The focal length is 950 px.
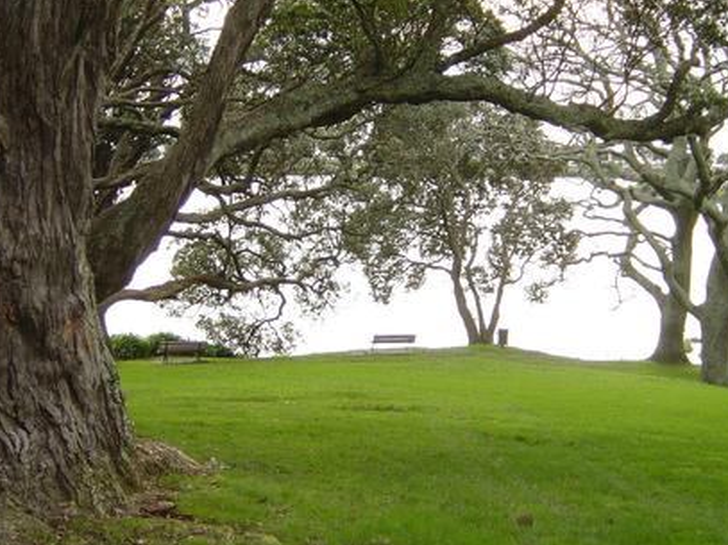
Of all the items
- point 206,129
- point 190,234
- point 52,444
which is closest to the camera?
point 52,444

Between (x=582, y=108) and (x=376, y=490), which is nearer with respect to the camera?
(x=376, y=490)

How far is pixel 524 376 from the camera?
20874mm

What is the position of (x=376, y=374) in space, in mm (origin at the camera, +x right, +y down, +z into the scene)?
(261, 2183, 20291)

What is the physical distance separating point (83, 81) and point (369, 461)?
4.81m

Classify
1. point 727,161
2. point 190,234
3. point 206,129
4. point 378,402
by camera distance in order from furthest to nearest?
1. point 727,161
2. point 190,234
3. point 378,402
4. point 206,129

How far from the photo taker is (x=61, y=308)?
6.16 metres

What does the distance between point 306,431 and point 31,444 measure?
508 centimetres

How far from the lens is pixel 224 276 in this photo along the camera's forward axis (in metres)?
20.8

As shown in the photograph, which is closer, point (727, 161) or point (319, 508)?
point (319, 508)

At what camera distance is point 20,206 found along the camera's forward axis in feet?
19.5

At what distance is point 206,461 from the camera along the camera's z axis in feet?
28.7

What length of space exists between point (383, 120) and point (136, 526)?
13562 mm

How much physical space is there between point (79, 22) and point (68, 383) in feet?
7.67

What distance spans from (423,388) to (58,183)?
11.5 meters

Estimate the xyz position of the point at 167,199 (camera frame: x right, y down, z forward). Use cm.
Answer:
(-158, -59, 752)

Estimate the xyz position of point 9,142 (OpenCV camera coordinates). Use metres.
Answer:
(-2.21, -0.81, 5.82)

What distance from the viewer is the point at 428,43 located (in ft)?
31.2

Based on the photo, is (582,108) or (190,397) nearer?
(582,108)

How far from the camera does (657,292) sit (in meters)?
30.7

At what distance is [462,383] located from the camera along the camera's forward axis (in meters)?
18.4

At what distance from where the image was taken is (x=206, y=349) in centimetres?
2829

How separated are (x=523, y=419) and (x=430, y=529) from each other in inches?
248
